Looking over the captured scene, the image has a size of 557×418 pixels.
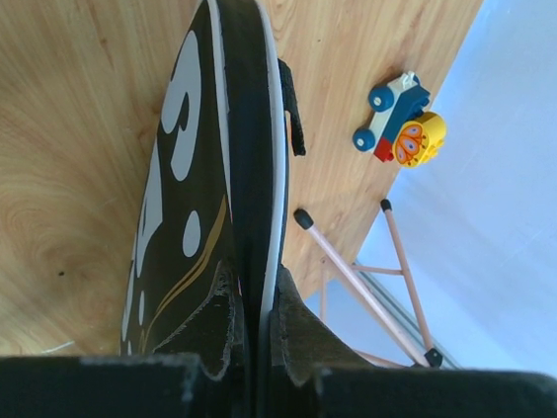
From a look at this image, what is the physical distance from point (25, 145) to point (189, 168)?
5.11 inches

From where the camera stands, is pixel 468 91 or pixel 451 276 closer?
pixel 468 91

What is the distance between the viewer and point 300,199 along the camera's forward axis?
0.571 metres

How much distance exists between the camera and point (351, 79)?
0.438 metres

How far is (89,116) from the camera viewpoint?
254 mm

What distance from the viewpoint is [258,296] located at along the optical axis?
0.105 metres

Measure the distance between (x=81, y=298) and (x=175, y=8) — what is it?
10.70 inches

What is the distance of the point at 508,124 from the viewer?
0.602 meters

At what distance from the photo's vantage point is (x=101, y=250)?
13.93 inches

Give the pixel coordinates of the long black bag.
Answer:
[201,177]

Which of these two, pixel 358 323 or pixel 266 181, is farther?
pixel 358 323

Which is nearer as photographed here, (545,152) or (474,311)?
(545,152)

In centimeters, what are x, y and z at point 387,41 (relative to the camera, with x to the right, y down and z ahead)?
(10.9, -16.7, 43.4)

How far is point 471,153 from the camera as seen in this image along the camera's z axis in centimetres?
67.7

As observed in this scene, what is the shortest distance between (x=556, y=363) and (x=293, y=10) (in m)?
0.810

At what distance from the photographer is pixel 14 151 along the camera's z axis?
0.236 metres

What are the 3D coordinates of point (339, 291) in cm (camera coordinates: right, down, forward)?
(16.1, 21.9, 114.2)

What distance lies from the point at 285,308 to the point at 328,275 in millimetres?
925
